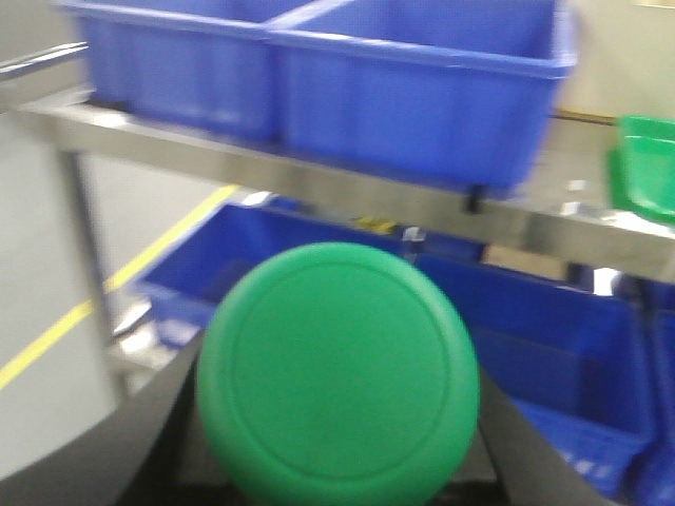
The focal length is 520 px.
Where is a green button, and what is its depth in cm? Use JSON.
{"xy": [338, 374], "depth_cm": 7.8}
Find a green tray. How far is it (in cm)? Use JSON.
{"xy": [645, 158], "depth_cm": 75.3}
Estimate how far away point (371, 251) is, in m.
0.087
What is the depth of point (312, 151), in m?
0.719
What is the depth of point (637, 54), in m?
0.834
